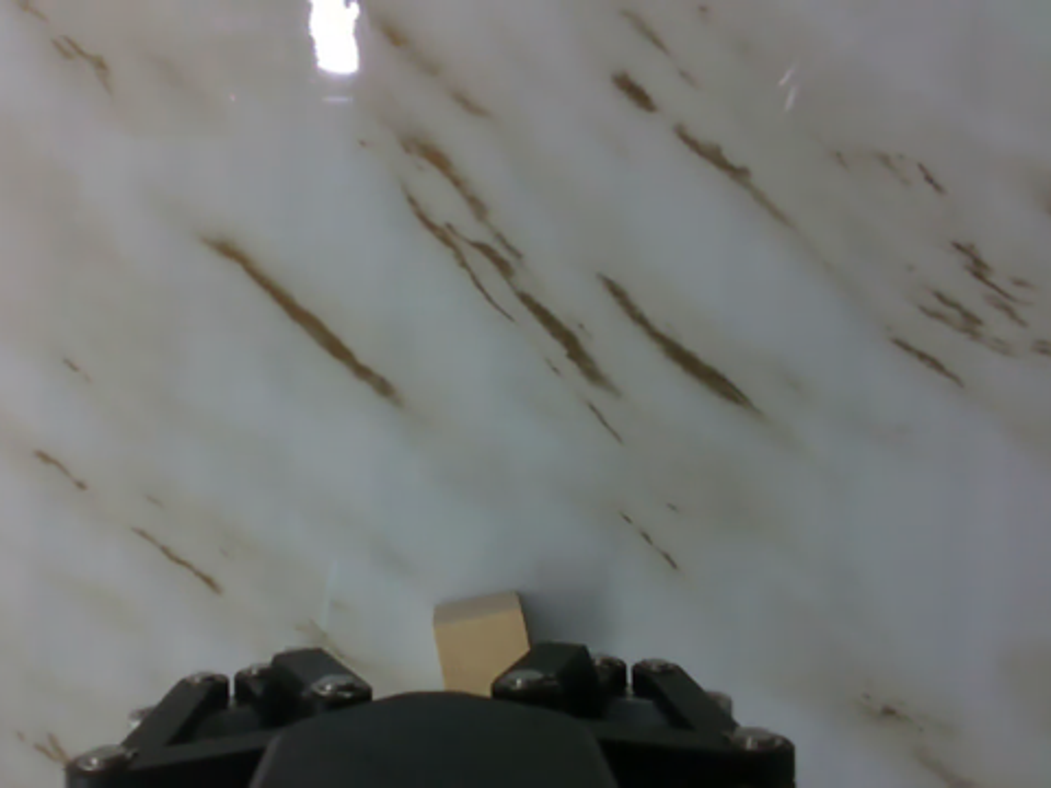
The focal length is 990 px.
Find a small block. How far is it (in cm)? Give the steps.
Pixel: (478, 624)
Opposite edges: (438, 654), (526, 637)
Span in the image = √((526 − 438)² + (654 − 637)²) = 90 px
Actual span ≈ 2.9 cm
Depth = focal length × actual span ÷ span in the image = 990 × 2.9 ÷ 90 = 31.9 cm
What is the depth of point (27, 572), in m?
0.351
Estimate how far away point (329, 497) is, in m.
0.350
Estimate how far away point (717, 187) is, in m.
0.348
